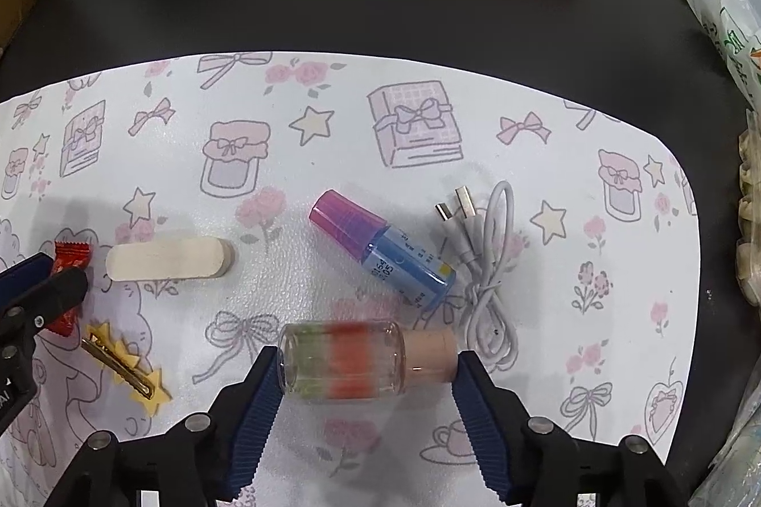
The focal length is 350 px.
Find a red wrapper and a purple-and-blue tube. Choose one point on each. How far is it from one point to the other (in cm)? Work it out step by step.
Red wrapper: at (69, 253), depth ≈ 12.8 cm
Purple-and-blue tube: at (386, 251), depth ≈ 11.9 cm
Gap across the image ≈ 15.4 cm
Depth gap = 12.8 − 11.9 = 0.9 cm
Total distance = √(gap across the image² + depth gap²) = √(15.4² + 0.9²) = 15.4 cm
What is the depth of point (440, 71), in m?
0.145
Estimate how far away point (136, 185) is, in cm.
14.0
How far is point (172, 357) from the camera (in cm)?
13.4
